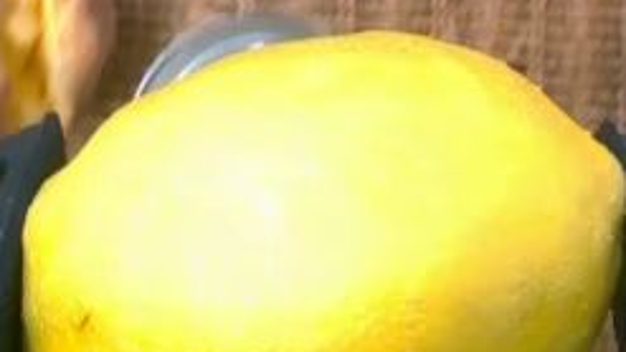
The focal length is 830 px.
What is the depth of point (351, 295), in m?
0.084
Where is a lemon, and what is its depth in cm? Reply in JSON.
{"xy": [323, 234], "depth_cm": 8.6}
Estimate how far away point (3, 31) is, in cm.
16.2
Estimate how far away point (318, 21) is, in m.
0.238
